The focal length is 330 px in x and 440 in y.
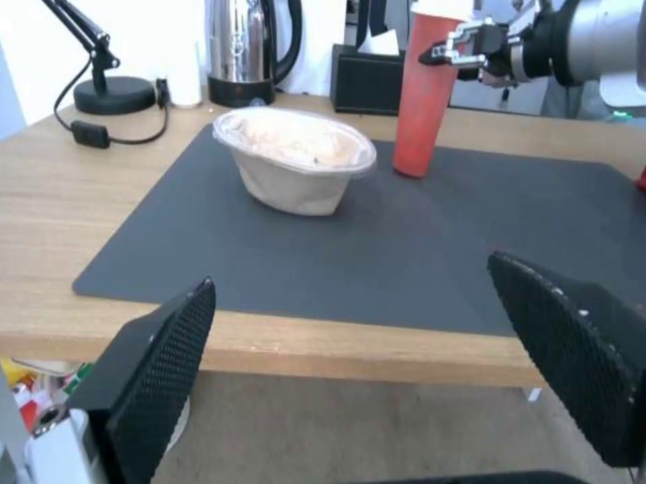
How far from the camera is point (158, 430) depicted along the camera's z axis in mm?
84

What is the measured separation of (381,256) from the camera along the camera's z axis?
0.362m

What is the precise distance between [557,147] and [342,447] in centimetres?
81.1

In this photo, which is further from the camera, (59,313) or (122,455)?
(59,313)

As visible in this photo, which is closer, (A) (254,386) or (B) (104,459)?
(B) (104,459)

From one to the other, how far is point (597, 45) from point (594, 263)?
18.8 centimetres

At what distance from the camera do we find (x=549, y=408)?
1.236m

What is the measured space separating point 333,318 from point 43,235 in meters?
0.313

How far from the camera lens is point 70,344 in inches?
10.03

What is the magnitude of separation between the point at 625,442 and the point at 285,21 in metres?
0.819

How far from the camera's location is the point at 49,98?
872 millimetres

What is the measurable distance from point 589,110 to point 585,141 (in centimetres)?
49.5

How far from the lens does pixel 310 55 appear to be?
813 mm

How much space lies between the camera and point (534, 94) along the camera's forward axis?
275.3 centimetres

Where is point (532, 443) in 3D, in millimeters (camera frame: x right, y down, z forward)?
(711, 514, 1114)

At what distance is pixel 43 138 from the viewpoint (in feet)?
1.726

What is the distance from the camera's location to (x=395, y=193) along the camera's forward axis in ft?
1.562

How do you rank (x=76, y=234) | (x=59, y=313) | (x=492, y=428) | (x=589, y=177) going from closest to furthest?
(x=59, y=313), (x=76, y=234), (x=589, y=177), (x=492, y=428)

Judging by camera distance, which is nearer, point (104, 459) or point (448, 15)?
point (104, 459)

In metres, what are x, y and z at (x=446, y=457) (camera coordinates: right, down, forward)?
(0.388, 0.506, 1.029)

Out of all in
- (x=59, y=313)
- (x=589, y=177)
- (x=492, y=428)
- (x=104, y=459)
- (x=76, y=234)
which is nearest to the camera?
(x=104, y=459)

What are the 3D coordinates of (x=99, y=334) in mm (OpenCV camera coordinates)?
(-174, 55, 257)

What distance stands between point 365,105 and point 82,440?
740 mm
